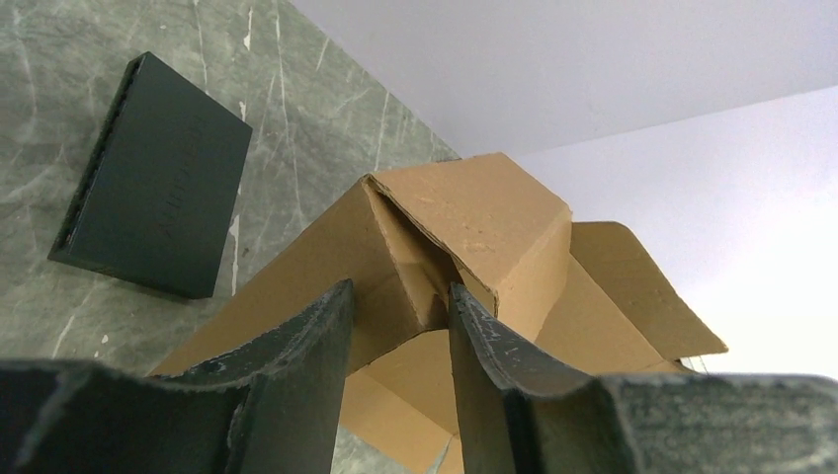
[request] From the fingertips, how far forward (along the gripper axis) is the black box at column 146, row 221?
[reply] about 11.1 centimetres
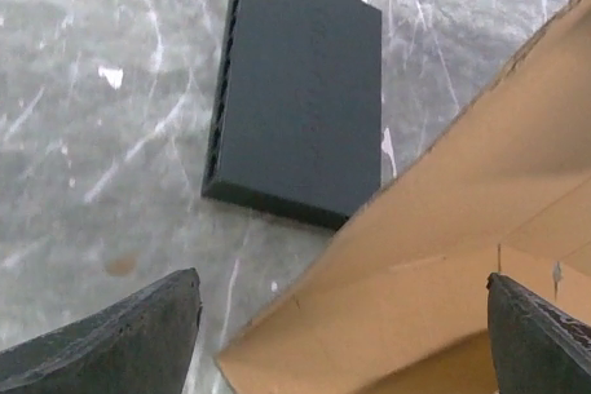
[request] From the fingertips, how far forward (along the gripper axis) is the black box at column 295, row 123?
[reply] about 15.7 centimetres
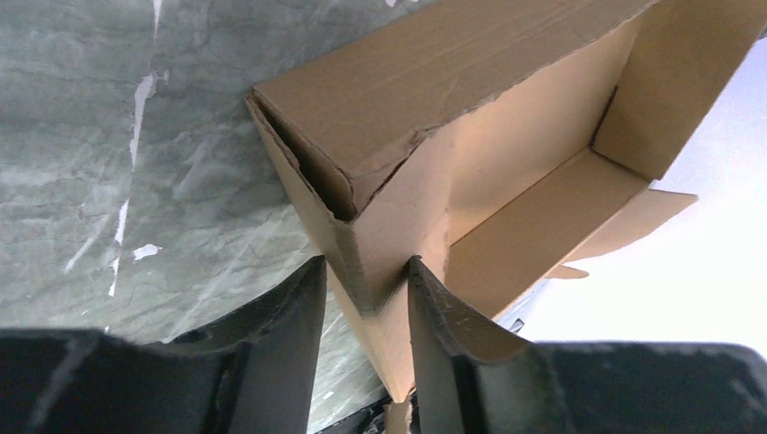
[request] From the fingertips, how far forward (along the gripper axis) is the box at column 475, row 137?
[reply] about 7.6 centimetres
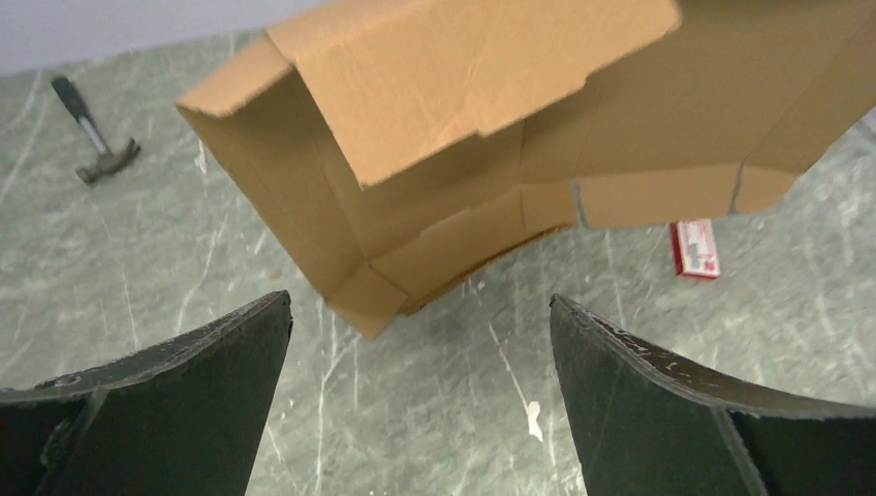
[request] From the fingertips, how far forward (along the gripper axis) is the box at column 403, row 126?
[reply] about 8.7 centimetres
